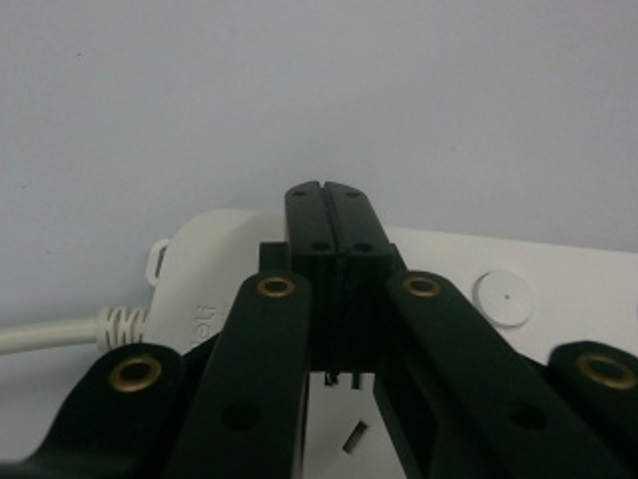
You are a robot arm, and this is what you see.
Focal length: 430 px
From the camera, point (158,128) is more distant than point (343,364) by 8.2 cm.
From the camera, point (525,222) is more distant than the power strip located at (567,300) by 3.9 cm.
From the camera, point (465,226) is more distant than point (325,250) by 7.3 cm.
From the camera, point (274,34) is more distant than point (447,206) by 2.7 cm.
